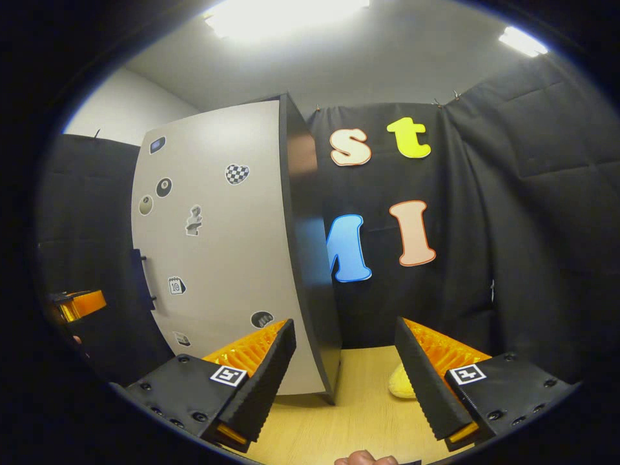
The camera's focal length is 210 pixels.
Input: Camera-to-spot at <465, 232> range?
A: 134.4 centimetres
B: 260.8 centimetres
C: 35.7 centimetres
D: 69.2 centimetres
Output: D
Input: What's the range from the camera to the spot at <427, 129>?
A: 51.6 centimetres
B: 81.9 centimetres
Output: B
Input: How far apart are the spot at <465, 232> and the spot at <260, 341> in real space, point to point?
A: 167.1 centimetres
B: 90.5 centimetres
Output: B
Input: Distance of the spot at <473, 111> from the lens?
A: 81.9 centimetres
B: 57.6 centimetres
C: 40.5 centimetres
Output: B
Input: What's the depth of the spot at <381, 222> in this frame?
A: 21.3 centimetres
B: 83.1 centimetres
C: 42.1 centimetres
D: 10.8 centimetres
Output: B
Input: Distance of the spot at <484, 268> from the lens?
A: 61.7 centimetres
B: 89.3 centimetres
Output: A
Input: depth of the spot at <404, 112>
A: 85.5 centimetres
B: 160.6 centimetres
Output: A
Input: please estimate depth for the spot at <260, 341>
A: 17.9 centimetres
B: 11.2 centimetres
Output: B
